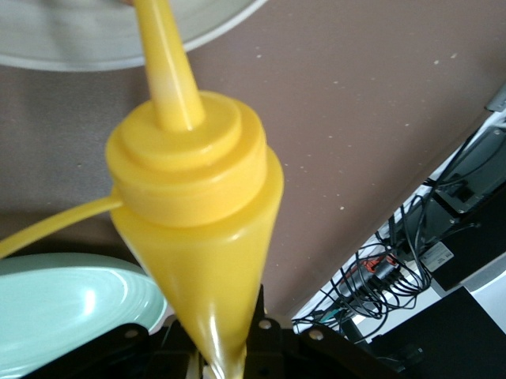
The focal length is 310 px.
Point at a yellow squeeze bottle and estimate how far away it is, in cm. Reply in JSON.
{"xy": [195, 170], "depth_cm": 6.5}
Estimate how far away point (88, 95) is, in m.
0.145
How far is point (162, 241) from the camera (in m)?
0.070
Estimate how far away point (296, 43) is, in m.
0.177
